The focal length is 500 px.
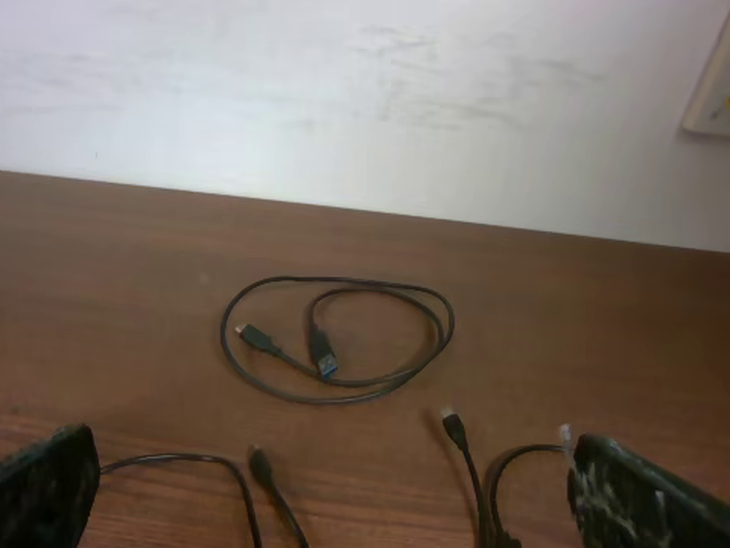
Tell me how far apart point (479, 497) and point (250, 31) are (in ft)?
1.652

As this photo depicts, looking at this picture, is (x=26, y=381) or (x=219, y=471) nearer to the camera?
(x=219, y=471)

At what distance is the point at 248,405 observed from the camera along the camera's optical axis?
32.3 cm

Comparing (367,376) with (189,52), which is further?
(189,52)

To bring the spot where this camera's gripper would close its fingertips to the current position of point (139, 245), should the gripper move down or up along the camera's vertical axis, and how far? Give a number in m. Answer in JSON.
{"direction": "up", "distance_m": 0.063}

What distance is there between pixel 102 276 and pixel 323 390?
0.786ft

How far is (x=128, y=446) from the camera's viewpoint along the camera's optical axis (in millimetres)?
283

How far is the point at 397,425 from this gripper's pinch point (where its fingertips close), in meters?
0.240

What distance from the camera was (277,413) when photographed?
0.320m

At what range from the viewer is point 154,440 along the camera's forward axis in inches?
11.38

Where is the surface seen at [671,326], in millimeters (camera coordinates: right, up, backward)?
(284, -49, -472)

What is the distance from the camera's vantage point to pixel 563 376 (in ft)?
1.272

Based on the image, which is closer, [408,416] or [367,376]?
[408,416]

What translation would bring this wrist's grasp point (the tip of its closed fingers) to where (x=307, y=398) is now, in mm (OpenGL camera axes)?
(-34, -49, -237)

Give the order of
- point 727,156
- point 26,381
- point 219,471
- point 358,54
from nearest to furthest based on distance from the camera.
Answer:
point 219,471 < point 26,381 < point 358,54 < point 727,156

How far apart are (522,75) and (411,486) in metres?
0.456

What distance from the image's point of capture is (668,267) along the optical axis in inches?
22.89

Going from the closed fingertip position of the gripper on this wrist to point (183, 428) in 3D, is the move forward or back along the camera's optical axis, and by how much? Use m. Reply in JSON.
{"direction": "forward", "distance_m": 0.205}

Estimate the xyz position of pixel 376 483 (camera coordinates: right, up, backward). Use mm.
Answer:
(6, -120, -284)

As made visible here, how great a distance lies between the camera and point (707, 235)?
25.17 inches

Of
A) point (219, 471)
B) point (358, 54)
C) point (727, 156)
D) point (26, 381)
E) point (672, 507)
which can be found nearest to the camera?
point (672, 507)

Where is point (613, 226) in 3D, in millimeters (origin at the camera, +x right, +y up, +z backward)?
(311, 60, -636)

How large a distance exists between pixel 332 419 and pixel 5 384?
218mm

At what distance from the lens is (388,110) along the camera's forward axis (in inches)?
22.55

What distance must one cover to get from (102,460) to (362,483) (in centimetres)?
14.9

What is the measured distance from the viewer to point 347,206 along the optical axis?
632 mm

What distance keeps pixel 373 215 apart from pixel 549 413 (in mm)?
339
